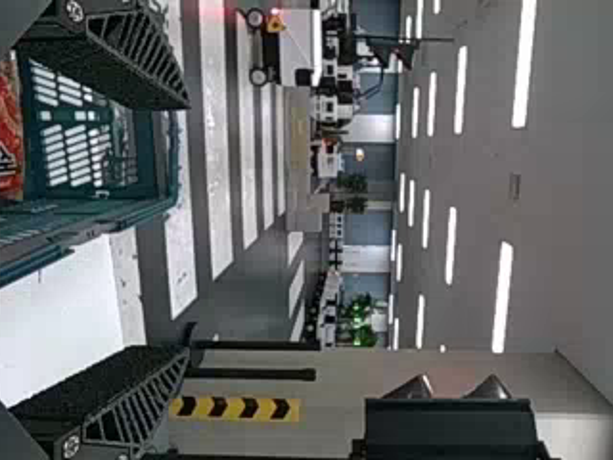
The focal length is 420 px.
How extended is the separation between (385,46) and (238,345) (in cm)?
484.7

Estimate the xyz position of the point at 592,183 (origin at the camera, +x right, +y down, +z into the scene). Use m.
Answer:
(1.915, -0.315, 2.597)

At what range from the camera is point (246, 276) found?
4.35m

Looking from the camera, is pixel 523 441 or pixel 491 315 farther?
pixel 491 315

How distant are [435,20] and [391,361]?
7.21m

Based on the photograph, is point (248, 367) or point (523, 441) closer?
point (523, 441)

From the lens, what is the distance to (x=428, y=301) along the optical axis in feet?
26.59

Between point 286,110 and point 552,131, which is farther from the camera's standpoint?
point 286,110

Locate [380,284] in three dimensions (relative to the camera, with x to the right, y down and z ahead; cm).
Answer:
(241.7, 177.7, 1338.4)

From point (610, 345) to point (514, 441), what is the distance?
125.8 centimetres

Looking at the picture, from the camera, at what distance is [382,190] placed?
42.295 feet

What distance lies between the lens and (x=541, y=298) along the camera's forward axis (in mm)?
3312

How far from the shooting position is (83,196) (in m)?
0.49

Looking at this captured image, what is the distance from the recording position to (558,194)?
3.06 m

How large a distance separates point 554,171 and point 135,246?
119.01 inches

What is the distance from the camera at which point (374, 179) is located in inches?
507.92

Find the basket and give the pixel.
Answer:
(96, 206)

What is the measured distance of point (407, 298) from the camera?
34.975 feet
